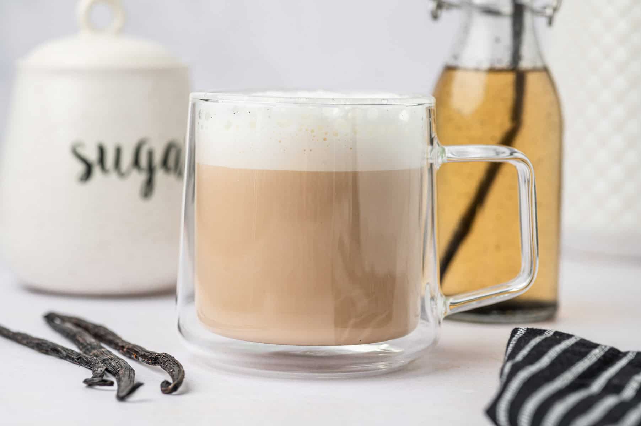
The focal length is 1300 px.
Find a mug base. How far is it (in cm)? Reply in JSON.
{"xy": [305, 353], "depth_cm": 45.0}
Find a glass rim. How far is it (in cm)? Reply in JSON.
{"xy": [316, 97], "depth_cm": 45.7}
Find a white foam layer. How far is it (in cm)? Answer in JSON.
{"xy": [311, 134], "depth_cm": 44.1}
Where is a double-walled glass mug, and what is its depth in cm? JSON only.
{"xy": [321, 230], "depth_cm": 44.4}
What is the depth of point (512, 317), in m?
0.542
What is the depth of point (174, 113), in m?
0.589
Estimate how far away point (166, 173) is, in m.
0.591
